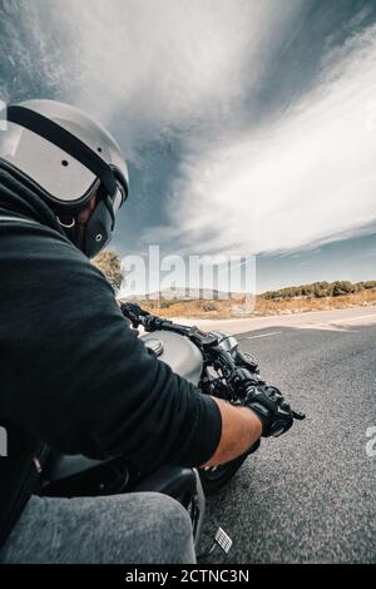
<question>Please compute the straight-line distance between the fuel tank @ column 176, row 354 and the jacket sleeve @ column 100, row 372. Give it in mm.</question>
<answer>It comes to 635 mm.</answer>
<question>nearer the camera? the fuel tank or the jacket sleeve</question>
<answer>I'd say the jacket sleeve.</answer>
